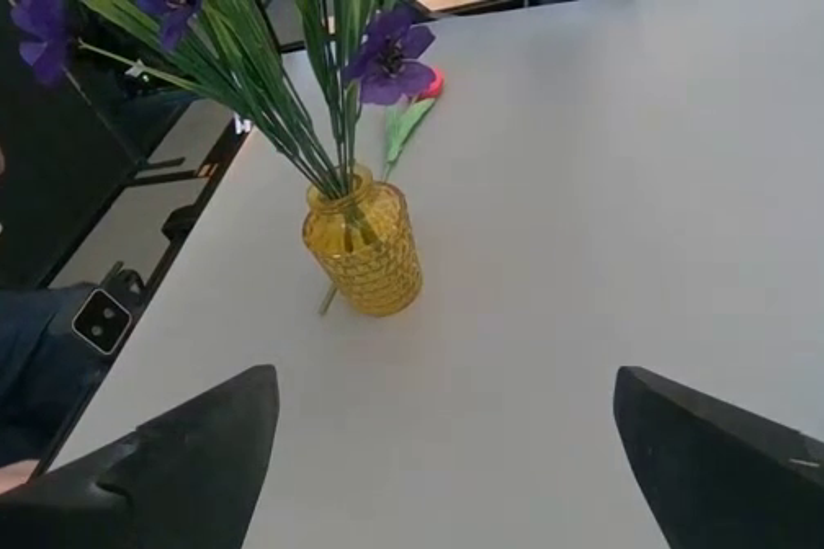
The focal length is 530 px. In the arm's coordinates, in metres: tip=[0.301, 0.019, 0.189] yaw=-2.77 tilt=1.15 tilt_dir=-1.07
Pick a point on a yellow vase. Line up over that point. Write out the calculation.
Yellow vase: at (363, 245)
Going straight down, the gripper lands: below the picture
Offset right in the picture ≈ -0.069 m
Offset up in the picture ≈ 0.197 m
Picture right, in the arm's axes = (cos(yaw), sin(yaw)) = (cos(-2.77), sin(-2.77)) = (-0.932, -0.363)
Picture up, in the arm's axes = (-sin(yaw), cos(yaw)) = (0.363, -0.932)
Move = offset right × picture right + offset up × picture up = -0.069 × (-0.932, -0.363) + 0.197 × (0.363, -0.932) = (0.136, -0.159) m
New position = tip + move = (0.301, 0.019) + (0.136, -0.159) = (0.437, -0.140) m
Distance to move = √(0.136² + (-0.159)²) = 0.209 m
Lined up to begin with (within 0.02 m)? 0.209 ≥ 0.02, so no
